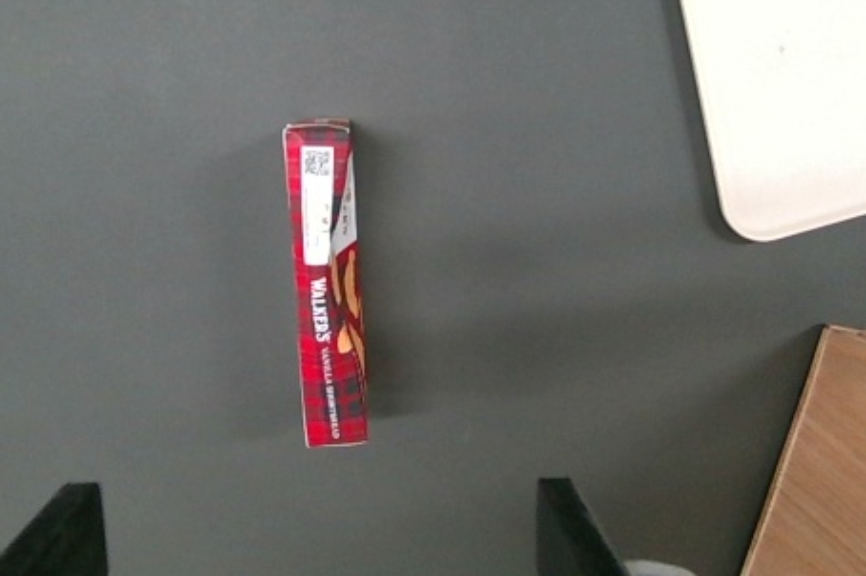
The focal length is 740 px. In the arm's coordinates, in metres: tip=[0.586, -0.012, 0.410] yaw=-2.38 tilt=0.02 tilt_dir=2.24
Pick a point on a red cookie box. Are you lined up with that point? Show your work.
Red cookie box: at (329, 281)
Going straight down, the gripper lands at: (349, 236)
Error right in the picture ≈ -0.012 m
Error up in the picture ≈ -0.024 m
Picture right, in the arm's axes = (cos(yaw), sin(yaw)) = (cos(-2.38), sin(-2.38)) = (-0.724, -0.690)
Picture up, in the arm's axes = (-sin(yaw), cos(yaw)) = (0.690, -0.724)
Move = error right * picture right + error up * picture up = -0.012 * (-0.724, -0.690) + (-0.024) * (0.690, -0.724) = (-0.008, 0.026) m
New position = tip + move = (0.586, -0.012) + (-0.008, 0.026) = (0.578, 0.014) m
Length of the move = sqrt((-0.008)^2 + 0.026^2) = 0.027 m
Lined up (within 0.02 m)? 0.027 >= 0.02, so no
